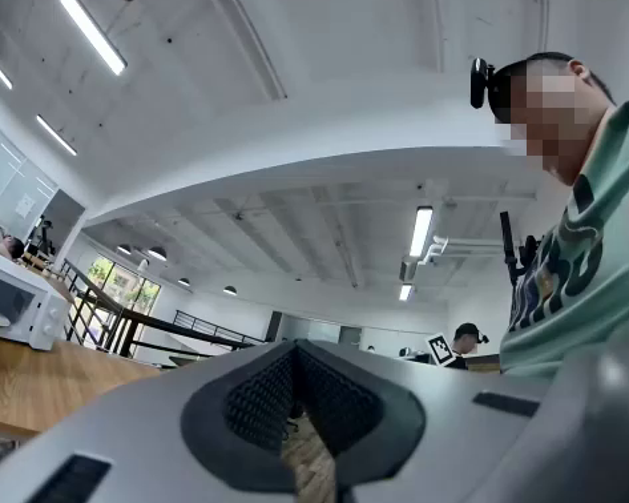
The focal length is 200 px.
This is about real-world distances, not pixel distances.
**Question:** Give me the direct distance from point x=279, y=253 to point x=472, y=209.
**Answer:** About 487 cm.

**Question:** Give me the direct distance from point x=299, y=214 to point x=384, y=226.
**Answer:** About 171 cm.

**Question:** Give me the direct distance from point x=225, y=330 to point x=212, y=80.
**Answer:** About 728 cm.

